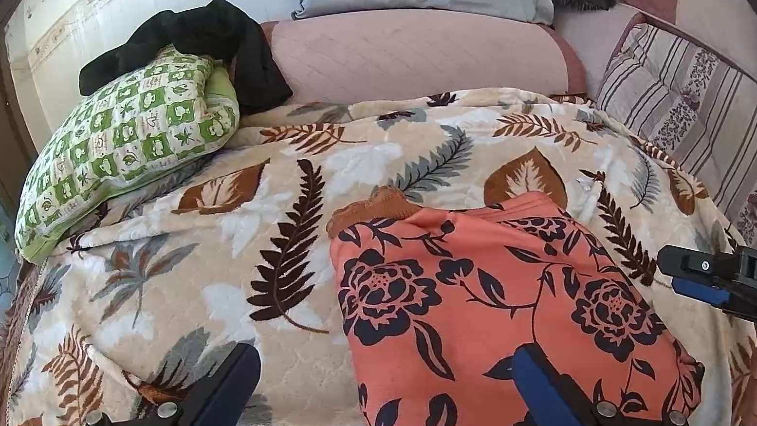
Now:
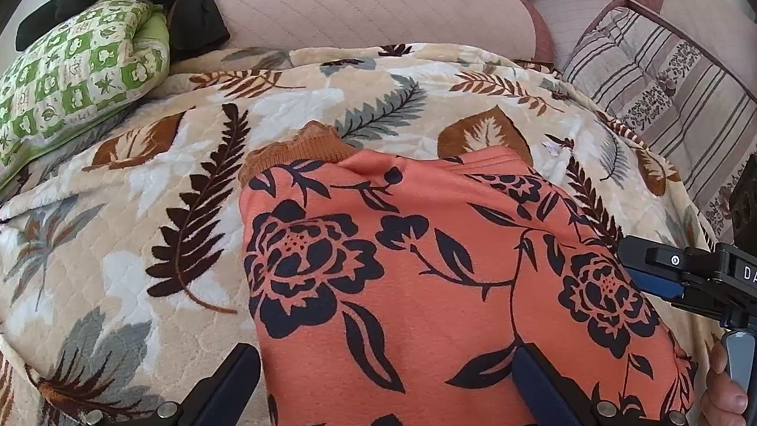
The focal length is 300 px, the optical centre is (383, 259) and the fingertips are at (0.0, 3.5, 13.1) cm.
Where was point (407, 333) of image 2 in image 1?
[457, 341]
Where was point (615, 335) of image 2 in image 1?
[618, 343]
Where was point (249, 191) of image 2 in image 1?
[338, 242]
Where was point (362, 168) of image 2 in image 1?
[424, 223]
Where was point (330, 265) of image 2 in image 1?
[405, 296]
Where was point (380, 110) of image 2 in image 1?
[434, 162]
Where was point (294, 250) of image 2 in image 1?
[379, 286]
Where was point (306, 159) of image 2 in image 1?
[382, 217]
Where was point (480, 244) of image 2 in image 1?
[511, 278]
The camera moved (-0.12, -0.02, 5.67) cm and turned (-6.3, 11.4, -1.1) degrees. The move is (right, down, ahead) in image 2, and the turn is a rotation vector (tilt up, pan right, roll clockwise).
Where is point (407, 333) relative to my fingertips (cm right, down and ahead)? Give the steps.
In image 1: (457, 341)
Lens distortion: too large to triangulate
Estimated depth ≈ 11.0 cm
Right of the camera = (x - centre x) * depth / focal length = (407 - 383) * 11.0 / 300 = 0.9 cm
Down from the camera = (y - centre y) * depth / focal length = (333 - 259) * 11.0 / 300 = 2.7 cm
From the fingertips = (right, down, depth) - fingertips = (0.9, 2.7, 11.0) - (0.0, 3.5, 13.1) = (0.9, -0.8, -2.1) cm
Between the fingers? maybe
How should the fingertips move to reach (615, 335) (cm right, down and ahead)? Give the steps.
In image 1: (618, 343)
Lens distortion: too large to triangulate
Estimated depth ≈ 11.6 cm
Right of the camera ≈ 11.9 cm
Down from the camera ≈ 3.9 cm
From the fingertips = (right, down, depth) - fingertips = (11.9, 3.9, 11.6) - (0.0, 3.5, 13.1) = (11.9, 0.4, -1.5) cm
Between the fingers? no
